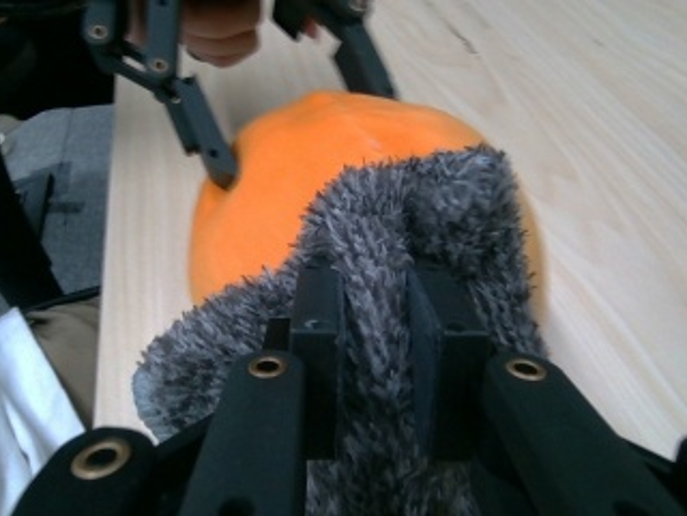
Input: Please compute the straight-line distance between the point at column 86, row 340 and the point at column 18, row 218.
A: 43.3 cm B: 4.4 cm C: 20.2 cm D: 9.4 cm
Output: C
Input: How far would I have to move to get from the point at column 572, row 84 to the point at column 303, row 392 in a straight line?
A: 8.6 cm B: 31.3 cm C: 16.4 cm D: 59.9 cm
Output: B
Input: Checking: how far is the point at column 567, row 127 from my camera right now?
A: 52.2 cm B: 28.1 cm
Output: B
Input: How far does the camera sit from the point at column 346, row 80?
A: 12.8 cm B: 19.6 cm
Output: B
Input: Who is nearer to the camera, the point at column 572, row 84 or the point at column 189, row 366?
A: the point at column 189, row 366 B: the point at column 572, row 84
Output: A
